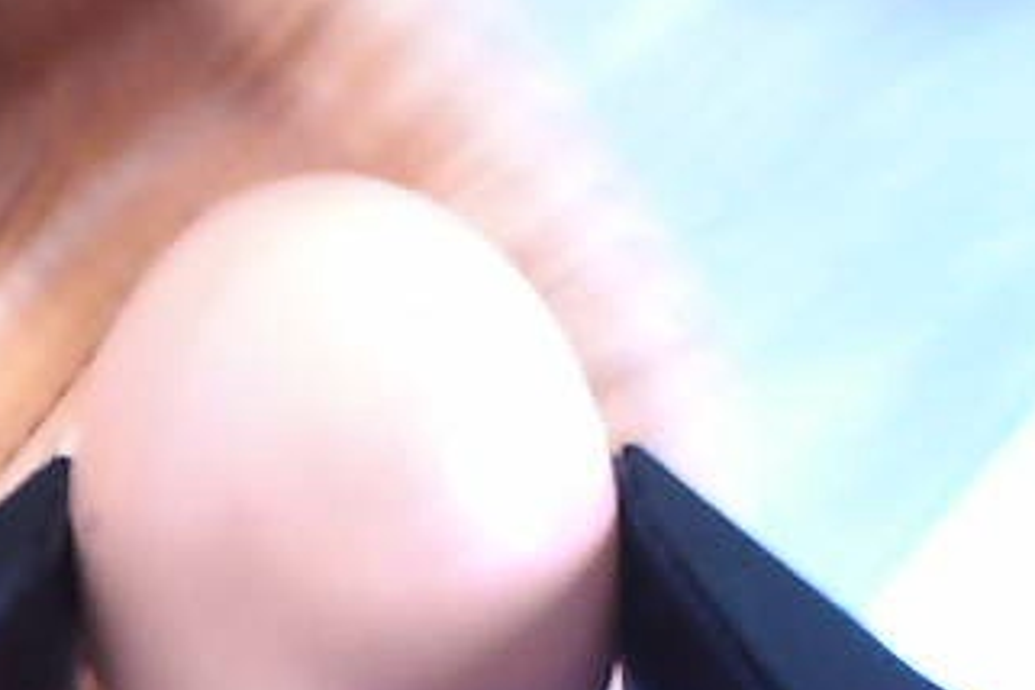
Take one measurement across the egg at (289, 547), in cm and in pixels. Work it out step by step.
True size ≈ 3.7 cm
Edges: (84, 577), (614, 502)
Size in the image = √((614 - 84)² + (577 - 502)²) = 535 px
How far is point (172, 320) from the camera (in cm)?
10.3
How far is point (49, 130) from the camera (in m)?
0.190
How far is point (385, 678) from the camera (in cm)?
8.9
